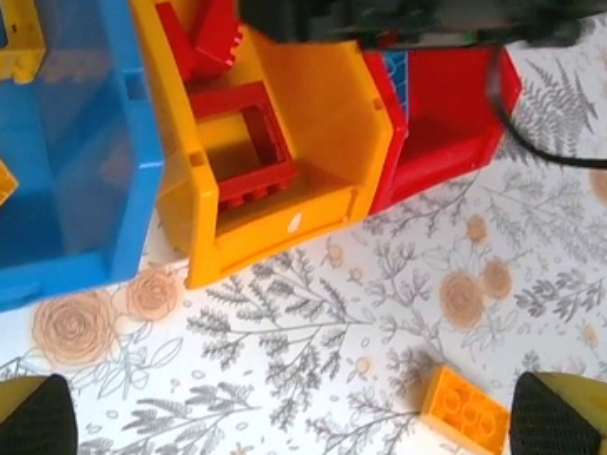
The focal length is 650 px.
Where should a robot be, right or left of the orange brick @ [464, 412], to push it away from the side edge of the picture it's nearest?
right
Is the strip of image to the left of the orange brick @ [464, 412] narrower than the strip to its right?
no
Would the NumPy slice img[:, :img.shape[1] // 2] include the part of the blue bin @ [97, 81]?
yes
